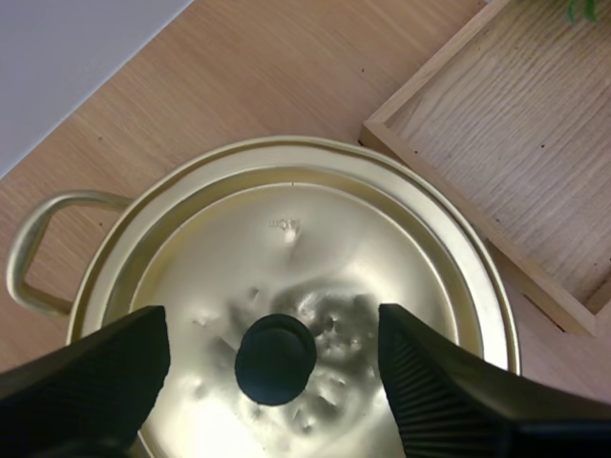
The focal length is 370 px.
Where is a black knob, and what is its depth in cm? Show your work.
Position in the image: (277, 353)
Opposite edges: (239, 347), (310, 372)
Apparent size = √((310 - 239)² + (372 - 347)²) = 75 px
Physical size ≈ 2.4 cm
Distance from the camera = focal length · physical size / apparent size = 370 · 2.4 / 75 = 11.8 cm
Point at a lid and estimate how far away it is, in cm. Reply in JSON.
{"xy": [315, 231], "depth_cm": 14.9}
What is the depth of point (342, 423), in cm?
13.4
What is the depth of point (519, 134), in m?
0.212
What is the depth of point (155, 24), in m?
0.239
